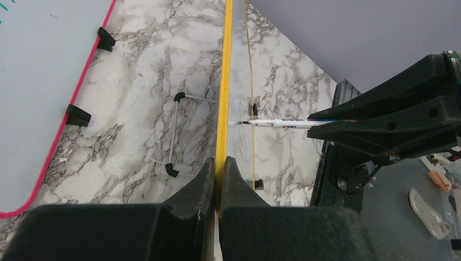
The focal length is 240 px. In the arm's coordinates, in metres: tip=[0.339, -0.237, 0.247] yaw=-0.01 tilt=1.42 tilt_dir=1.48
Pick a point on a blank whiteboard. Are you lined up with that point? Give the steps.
Blank whiteboard: at (48, 27)
Spot straight below the gripper: (149, 221)
Gap right in the image ≈ -0.171 m
Gap up in the image ≈ 0.197 m
Image right, in the arm's axes = (cos(yaw), sin(yaw)) = (cos(-0.01), sin(-0.01)) = (1.000, -0.010)
Image up, in the arm's axes = (-sin(yaw), cos(yaw)) = (0.010, 1.000)
Move = gap right × image right + gap up × image up = -0.171 × (1.000, -0.010) + 0.197 × (0.010, 1.000) = (-0.169, 0.199) m
New position = tip + move = (0.339, -0.237) + (-0.169, 0.199) = (0.170, -0.038) m
Distance to move = √((-0.169)² + 0.199²) = 0.261 m
Lined up (within 0.02 m)? 0.261 ≥ 0.02, so no
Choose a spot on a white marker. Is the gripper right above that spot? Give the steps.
White marker: at (273, 123)
Spot straight below the gripper: (149, 221)
Gap right in the image ≈ 0.084 m
Gap up in the image ≈ 0.081 m
Image right, in the arm's axes = (cos(yaw), sin(yaw)) = (cos(-0.01), sin(-0.01)) = (1.000, -0.010)
Image up, in the arm's axes = (-sin(yaw), cos(yaw)) = (0.010, 1.000)
Move = gap right × image right + gap up × image up = 0.084 × (1.000, -0.010) + 0.081 × (0.010, 1.000) = (0.085, 0.080) m
New position = tip + move = (0.339, -0.237) + (0.085, 0.080) = (0.424, -0.157) m
Distance to move = √(0.085² + 0.080²) = 0.117 m
Lined up (within 0.02 m)? 0.117 ≥ 0.02, so no
